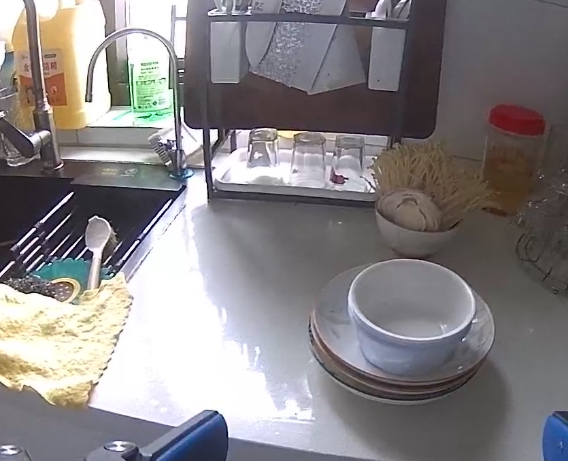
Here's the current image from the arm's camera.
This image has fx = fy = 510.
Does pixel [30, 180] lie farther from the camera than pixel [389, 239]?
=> yes
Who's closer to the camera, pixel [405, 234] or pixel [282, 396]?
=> Pixel [282, 396].
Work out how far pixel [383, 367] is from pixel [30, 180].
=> My estimate is 820 millimetres.
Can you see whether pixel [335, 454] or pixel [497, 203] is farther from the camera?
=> Pixel [497, 203], I'd say.
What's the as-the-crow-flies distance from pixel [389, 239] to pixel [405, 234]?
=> Estimated: 37 millimetres.
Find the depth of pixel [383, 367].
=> It's 448 millimetres away.
